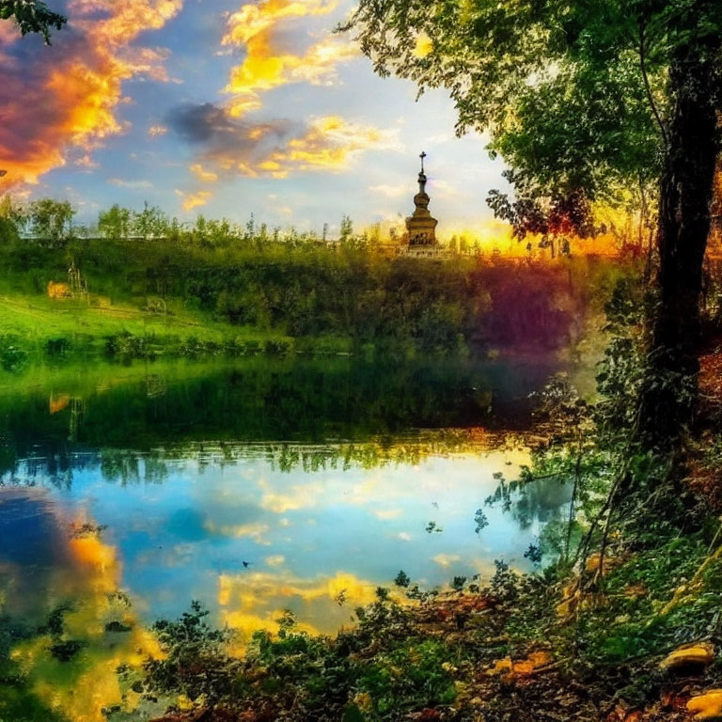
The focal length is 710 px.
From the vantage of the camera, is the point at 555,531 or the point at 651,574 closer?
the point at 651,574

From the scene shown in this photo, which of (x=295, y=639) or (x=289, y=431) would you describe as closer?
(x=295, y=639)

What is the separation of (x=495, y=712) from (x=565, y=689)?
0.71m

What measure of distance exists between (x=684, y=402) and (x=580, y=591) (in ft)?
12.4

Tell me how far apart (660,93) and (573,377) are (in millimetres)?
41855

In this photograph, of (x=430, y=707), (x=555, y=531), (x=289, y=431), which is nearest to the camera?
(x=430, y=707)

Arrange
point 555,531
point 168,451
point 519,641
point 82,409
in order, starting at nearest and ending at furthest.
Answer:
point 519,641 → point 555,531 → point 168,451 → point 82,409

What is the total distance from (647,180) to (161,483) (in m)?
15.5

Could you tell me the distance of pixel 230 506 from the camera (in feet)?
60.6

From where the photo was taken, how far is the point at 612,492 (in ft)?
27.5

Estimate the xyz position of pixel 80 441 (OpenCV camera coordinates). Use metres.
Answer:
(-11.22, 3.21, 28.36)

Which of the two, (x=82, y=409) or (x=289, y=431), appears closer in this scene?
(x=289, y=431)

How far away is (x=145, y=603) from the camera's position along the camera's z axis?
1205 centimetres

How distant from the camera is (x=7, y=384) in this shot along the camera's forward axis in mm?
48250

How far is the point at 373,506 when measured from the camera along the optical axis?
60.1 ft

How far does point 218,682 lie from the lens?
29.7ft

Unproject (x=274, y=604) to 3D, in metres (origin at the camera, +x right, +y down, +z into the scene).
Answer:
(-1.47, 4.12, 11.97)

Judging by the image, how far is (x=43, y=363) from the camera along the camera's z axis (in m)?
67.6

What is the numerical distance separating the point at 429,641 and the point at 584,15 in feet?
29.2

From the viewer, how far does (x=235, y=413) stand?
123ft

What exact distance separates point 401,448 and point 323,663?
60.2 feet

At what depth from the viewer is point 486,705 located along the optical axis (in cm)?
693

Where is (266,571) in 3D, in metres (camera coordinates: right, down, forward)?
(-1.82, 4.04, 13.65)
